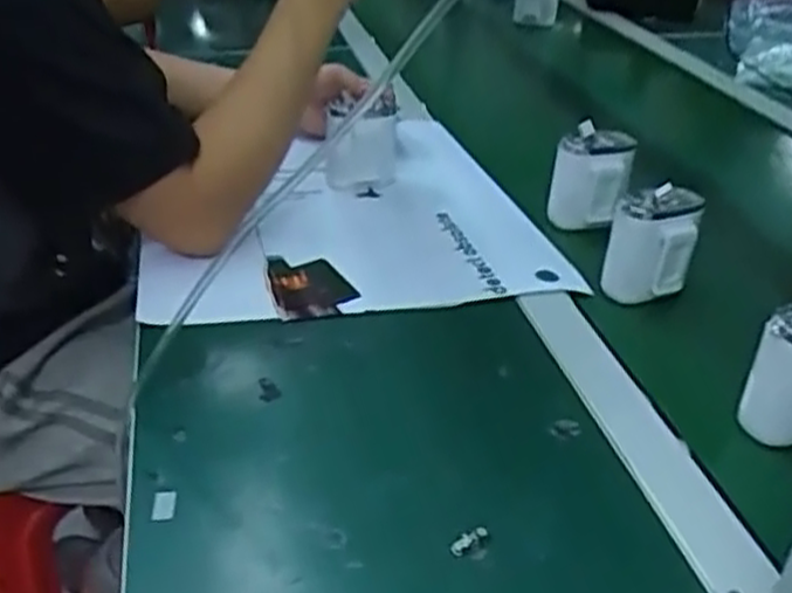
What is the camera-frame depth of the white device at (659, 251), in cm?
66.2
